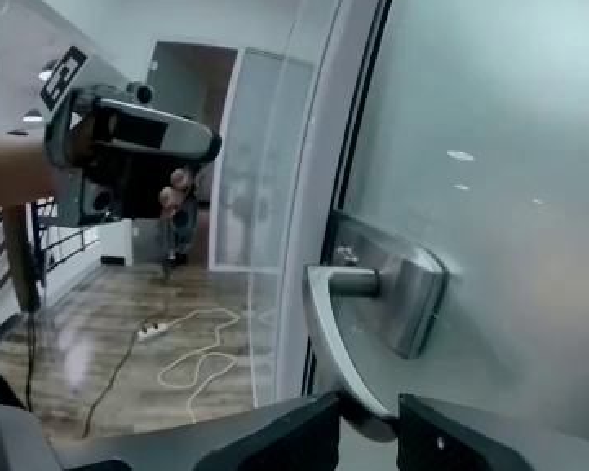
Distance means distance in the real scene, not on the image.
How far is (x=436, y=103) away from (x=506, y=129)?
2.55 inches

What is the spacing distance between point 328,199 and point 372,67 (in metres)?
0.147

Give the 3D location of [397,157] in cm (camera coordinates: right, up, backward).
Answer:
(7.7, 6.4, -18.0)

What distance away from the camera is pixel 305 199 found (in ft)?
0.864

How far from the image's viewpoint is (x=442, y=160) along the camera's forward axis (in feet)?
0.437

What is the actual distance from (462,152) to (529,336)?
0.346 feet

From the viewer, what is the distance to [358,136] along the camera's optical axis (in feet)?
0.800

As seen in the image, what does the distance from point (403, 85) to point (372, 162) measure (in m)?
0.071

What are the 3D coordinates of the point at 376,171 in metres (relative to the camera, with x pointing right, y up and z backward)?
(0.069, 0.057, -0.207)

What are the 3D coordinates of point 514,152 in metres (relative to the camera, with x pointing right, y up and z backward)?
(0.099, 0.044, -0.085)

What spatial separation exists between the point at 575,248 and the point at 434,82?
0.483 ft

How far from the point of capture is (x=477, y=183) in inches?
4.17

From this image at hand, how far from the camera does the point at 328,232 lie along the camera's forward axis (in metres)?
0.261

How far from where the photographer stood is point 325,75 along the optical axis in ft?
0.799

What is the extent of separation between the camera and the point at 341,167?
0.824 ft

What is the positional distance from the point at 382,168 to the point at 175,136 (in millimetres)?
155

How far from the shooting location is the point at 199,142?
166mm

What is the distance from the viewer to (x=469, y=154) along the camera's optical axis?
0.113 meters
